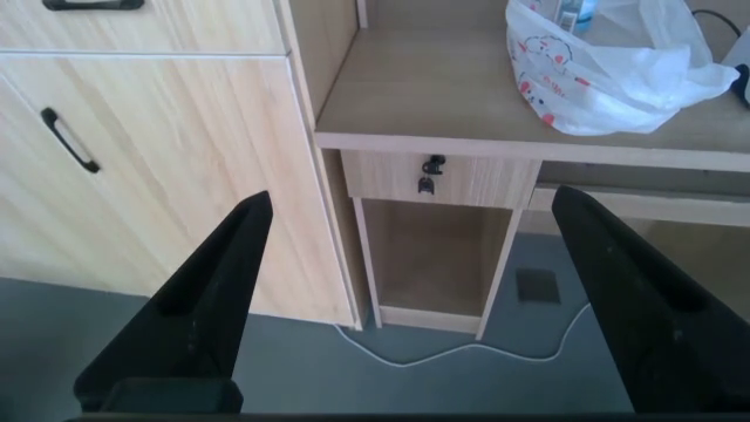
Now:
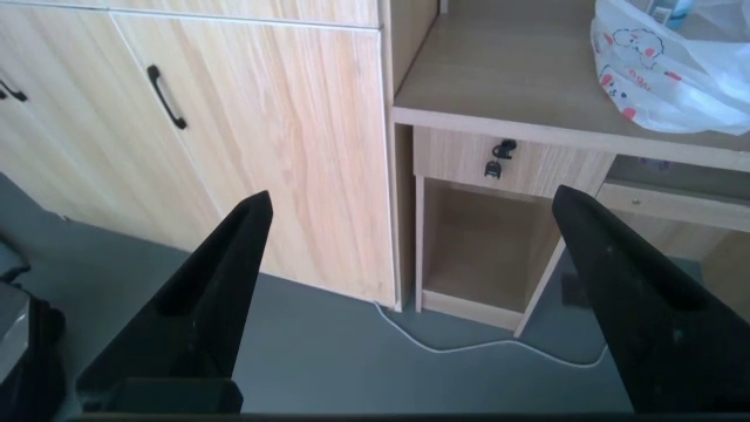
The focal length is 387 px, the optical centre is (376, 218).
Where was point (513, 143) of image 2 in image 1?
[442, 158]
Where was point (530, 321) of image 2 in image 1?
[489, 323]
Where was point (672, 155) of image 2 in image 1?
[592, 157]
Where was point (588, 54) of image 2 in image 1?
[506, 61]
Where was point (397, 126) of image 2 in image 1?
[324, 150]
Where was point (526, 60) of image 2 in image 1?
[448, 71]
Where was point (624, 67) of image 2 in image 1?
[538, 74]
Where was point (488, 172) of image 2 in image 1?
[421, 189]
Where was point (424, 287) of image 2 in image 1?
[381, 304]
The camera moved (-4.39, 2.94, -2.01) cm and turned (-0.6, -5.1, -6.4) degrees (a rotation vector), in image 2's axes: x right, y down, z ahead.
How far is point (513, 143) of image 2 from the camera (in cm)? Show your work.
In image 1: (442, 158)
Lens distortion: small
Without the rotation = (442, 158) rotated by (0.6, 5.1, 6.4) degrees = (485, 162)
Disparity in x = 485 - 513 = -28 px
Pixels from centre = 485 - 376 = 109 px
Depth = (focal length * move right - pixels from centre * move ahead) / disparity = (387 * (-4.39) - 109 * (-2.01)) / (-28) = (-1698.93 - (-219.09)) / (-28) = -1479.84 / (-28) = 52.9 cm
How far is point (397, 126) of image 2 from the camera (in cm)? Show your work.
In image 1: (324, 150)
Lens distortion: small
Without the rotation = (324, 150) rotated by (0.6, 5.1, 6.4) degrees = (367, 143)
Disparity in x = 367 - 397 = -30 px
Pixels from centre = 367 - 376 = -9 px
Depth = (focal length * move right - pixels from centre * move ahead) / disparity = (387 * (-4.39) - (-9) * (-2.01)) / (-30) = (-1698.93 - 18.09) / (-30) = -1717.02 / (-30) = 57.2 cm
